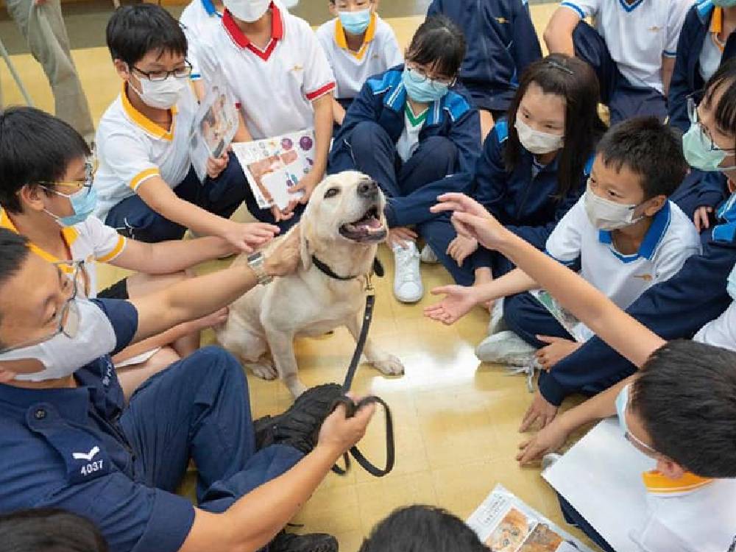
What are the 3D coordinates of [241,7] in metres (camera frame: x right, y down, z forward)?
(-0.58, -1.23, 2.60)

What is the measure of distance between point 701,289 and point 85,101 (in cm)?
375

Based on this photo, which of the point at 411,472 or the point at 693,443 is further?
the point at 411,472

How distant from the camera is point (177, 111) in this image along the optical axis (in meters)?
2.61

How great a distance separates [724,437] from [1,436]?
4.66 ft

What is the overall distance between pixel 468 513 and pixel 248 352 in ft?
3.44

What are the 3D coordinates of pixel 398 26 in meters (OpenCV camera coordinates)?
(0.27, -2.23, 5.08)

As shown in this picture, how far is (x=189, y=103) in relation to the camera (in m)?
2.65

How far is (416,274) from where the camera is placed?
276cm

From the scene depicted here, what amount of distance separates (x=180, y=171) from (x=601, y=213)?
1.90 metres

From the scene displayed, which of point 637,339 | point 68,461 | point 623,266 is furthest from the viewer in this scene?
point 623,266

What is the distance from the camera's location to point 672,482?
1325 millimetres

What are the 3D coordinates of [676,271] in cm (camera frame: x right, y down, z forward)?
(102, -2, 188)

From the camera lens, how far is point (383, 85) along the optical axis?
9.55 ft

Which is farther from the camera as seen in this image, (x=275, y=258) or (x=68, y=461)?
(x=275, y=258)

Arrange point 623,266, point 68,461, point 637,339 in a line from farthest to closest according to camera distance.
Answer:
point 623,266, point 637,339, point 68,461

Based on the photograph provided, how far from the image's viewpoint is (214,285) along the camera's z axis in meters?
1.78

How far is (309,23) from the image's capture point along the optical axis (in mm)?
5309

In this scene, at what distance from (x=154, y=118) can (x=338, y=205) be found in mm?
1177

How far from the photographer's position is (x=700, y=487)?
1290 mm

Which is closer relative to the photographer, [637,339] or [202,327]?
[637,339]

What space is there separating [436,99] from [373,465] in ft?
5.87

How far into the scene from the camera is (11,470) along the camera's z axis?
105 cm
